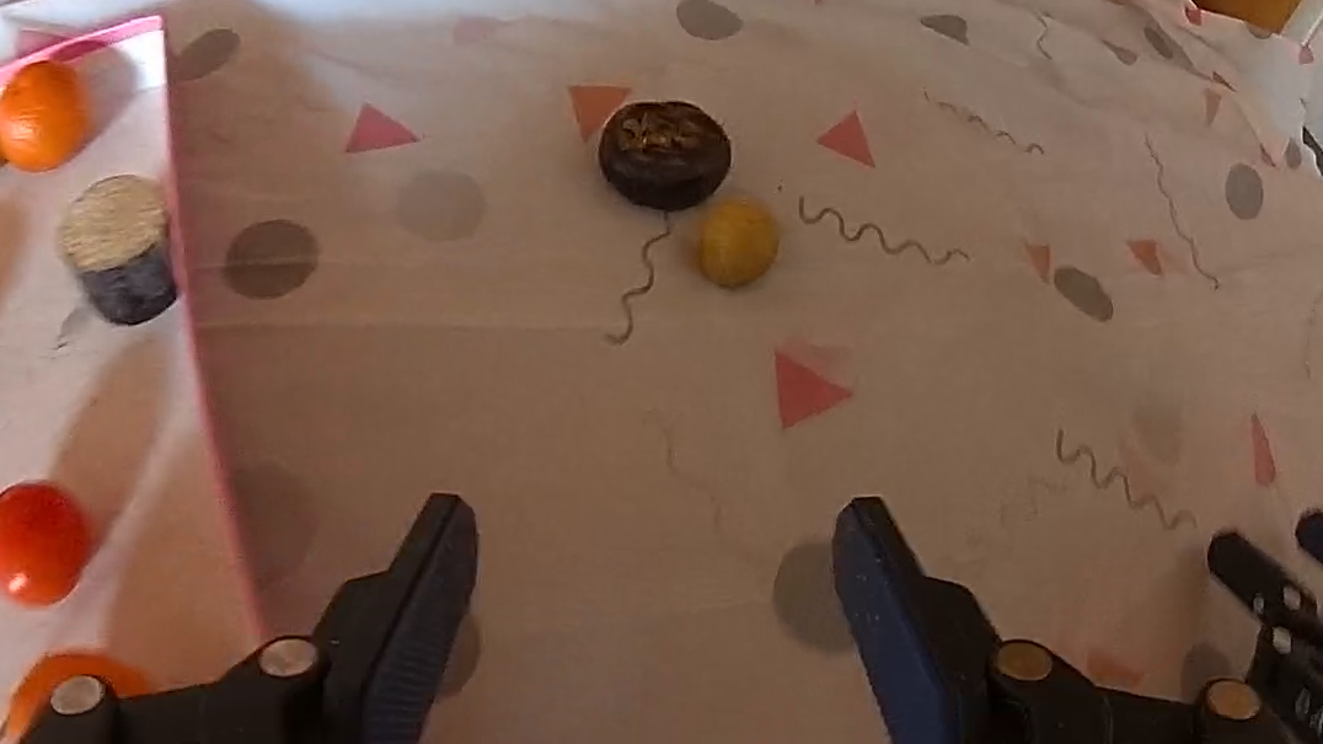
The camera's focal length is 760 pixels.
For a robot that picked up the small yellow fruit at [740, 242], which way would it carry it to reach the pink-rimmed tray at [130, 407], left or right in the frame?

Left.

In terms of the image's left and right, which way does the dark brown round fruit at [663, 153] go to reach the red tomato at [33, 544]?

Left.

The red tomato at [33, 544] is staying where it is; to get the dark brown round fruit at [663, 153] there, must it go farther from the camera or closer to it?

Closer.

